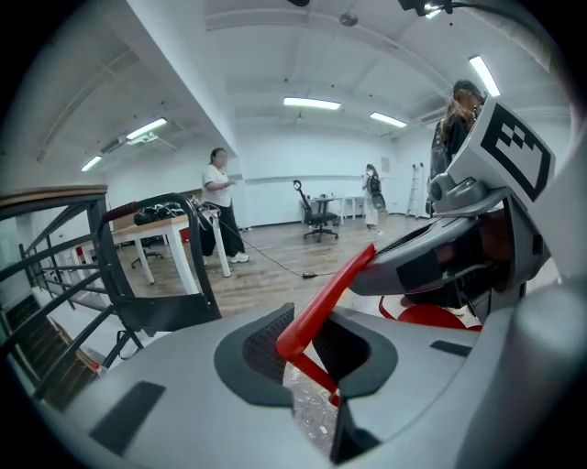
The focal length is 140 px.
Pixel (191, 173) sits 339 cm from the camera.
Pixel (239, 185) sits 374 cm from the camera.
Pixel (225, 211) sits 172 cm from the camera.
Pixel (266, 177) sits 389 cm from the camera.
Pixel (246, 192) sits 394 cm from the camera.
